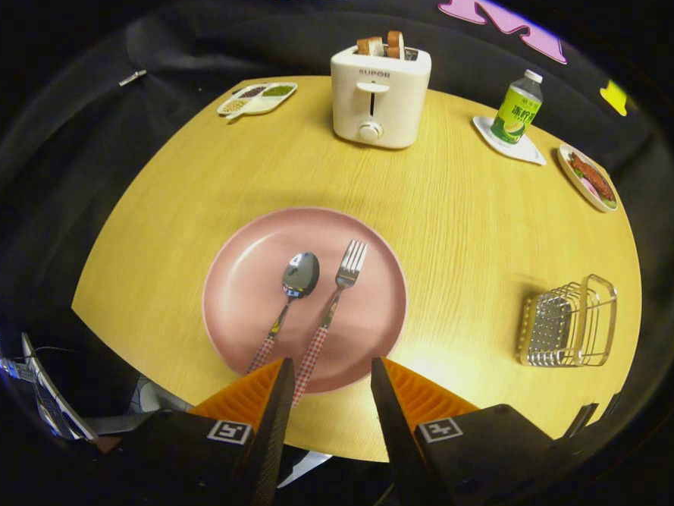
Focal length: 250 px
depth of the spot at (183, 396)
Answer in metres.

Close to 0.211 m.

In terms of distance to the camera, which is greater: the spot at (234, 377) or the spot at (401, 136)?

The spot at (401, 136) is deeper.

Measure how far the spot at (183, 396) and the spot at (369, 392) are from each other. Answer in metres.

Roughly 0.226 m.

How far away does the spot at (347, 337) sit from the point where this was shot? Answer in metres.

Somewhere near 0.232 m.

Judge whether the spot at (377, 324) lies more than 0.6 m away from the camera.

No.

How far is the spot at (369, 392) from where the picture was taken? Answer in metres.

It's 0.215 m away.

